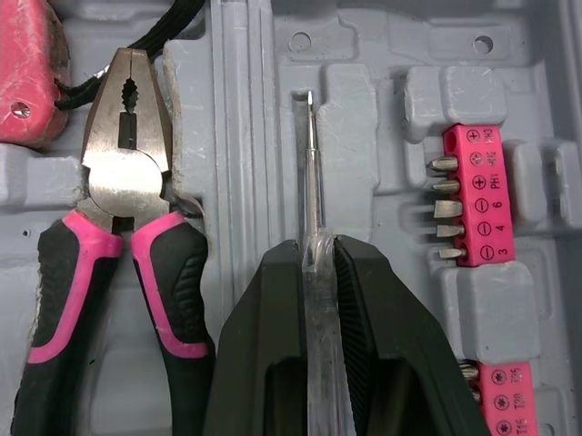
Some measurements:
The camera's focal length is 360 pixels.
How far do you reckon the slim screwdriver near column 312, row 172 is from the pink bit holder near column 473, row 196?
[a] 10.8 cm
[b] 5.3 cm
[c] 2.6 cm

[b]

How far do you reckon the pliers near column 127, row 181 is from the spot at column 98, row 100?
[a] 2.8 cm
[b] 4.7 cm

[a]

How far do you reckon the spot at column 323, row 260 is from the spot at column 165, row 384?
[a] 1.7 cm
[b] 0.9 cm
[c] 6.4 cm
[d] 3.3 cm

[c]

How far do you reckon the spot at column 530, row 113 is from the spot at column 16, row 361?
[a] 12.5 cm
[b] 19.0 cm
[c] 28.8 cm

[b]

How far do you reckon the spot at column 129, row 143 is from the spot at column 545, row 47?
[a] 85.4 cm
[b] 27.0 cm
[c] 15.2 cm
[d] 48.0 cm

[c]

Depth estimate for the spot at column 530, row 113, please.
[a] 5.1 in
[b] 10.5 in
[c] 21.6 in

[a]

